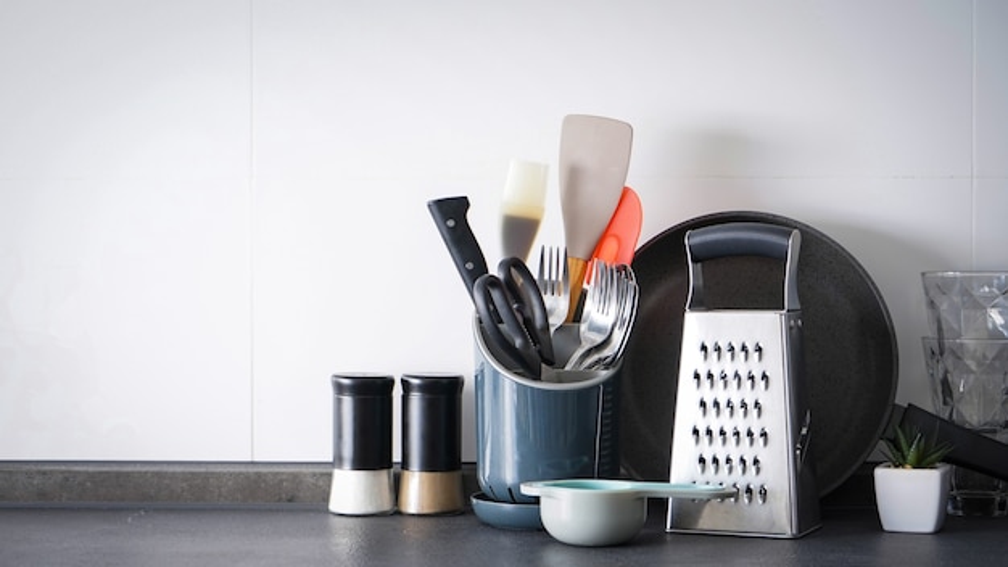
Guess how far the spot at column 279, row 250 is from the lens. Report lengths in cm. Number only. 168
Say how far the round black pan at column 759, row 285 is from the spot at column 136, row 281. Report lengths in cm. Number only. 54
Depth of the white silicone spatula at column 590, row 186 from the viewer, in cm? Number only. 162
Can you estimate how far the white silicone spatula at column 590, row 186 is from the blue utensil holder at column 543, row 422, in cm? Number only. 22
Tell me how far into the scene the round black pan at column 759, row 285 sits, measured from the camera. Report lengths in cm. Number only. 165
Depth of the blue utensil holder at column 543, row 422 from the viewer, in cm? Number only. 151
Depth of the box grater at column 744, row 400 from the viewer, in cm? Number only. 150
